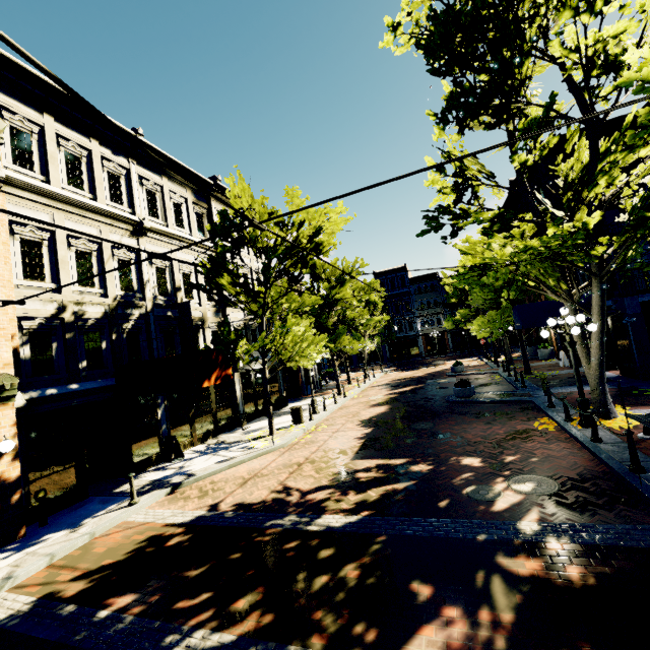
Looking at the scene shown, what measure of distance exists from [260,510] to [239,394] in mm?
10766

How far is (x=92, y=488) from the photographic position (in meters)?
11.5

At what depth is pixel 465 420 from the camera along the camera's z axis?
512 inches

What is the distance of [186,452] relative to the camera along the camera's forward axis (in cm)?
1442

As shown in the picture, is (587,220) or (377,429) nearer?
(587,220)

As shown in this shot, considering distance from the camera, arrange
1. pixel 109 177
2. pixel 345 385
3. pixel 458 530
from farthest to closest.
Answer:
pixel 345 385 > pixel 109 177 > pixel 458 530

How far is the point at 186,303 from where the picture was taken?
1505 cm

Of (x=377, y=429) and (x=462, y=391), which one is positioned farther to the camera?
(x=462, y=391)

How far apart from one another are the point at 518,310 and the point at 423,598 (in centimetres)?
1690

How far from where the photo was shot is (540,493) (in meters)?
6.91

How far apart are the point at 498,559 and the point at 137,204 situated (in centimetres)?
1703

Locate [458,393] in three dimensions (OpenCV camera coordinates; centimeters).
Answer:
(677, 347, 1647)

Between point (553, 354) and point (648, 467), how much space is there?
20.7 metres

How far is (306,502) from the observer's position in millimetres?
8195

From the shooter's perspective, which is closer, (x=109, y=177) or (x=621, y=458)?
(x=621, y=458)

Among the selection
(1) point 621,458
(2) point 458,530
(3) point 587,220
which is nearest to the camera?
(2) point 458,530

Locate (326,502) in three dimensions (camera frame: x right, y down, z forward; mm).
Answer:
(38, 4380, 8031)

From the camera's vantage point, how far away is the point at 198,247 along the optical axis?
17562 mm

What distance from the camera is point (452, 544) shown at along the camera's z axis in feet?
18.7

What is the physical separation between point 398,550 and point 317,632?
1.99m

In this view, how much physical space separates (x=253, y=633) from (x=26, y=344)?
10.4 m

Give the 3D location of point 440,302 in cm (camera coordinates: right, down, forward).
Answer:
(1632, -323, 4600)

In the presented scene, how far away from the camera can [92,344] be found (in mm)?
11742
